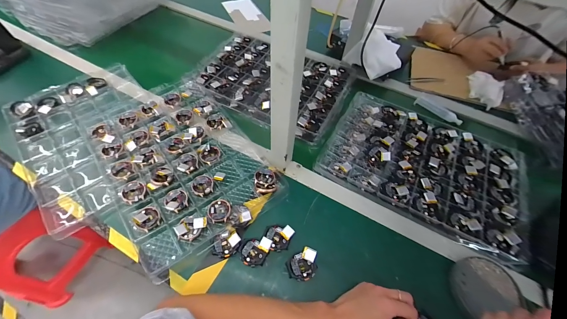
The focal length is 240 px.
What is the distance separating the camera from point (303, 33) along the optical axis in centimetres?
31.0

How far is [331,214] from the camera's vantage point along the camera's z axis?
508 millimetres

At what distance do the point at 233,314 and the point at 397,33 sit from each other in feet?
3.05

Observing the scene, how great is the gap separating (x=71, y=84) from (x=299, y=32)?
717 mm

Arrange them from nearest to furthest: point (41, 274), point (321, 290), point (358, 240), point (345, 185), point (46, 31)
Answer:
point (321, 290)
point (358, 240)
point (345, 185)
point (46, 31)
point (41, 274)

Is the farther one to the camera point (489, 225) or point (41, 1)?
point (41, 1)

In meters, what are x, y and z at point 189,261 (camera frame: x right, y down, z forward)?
(-0.171, 0.185, 0.437)

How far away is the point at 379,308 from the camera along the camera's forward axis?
0.36 m

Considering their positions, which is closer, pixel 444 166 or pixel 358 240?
pixel 358 240

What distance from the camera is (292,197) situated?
1.711 ft

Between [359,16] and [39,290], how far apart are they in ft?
5.08

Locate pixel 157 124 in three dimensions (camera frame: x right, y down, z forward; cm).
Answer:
(-30.8, -8.7, 59.1)

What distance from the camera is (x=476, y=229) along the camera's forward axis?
46.9 cm

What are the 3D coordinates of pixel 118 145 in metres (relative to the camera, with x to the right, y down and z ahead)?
(-0.381, -0.034, 0.558)

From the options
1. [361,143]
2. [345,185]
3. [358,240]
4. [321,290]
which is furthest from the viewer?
[361,143]

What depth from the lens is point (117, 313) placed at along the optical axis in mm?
1024

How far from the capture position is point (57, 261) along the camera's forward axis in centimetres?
114.8

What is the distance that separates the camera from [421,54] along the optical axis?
982 mm

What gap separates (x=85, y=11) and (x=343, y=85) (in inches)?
32.37

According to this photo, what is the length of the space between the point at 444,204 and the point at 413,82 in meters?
0.42

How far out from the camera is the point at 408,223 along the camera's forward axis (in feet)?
1.63

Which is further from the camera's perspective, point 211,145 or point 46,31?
point 46,31

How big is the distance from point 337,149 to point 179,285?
438 millimetres
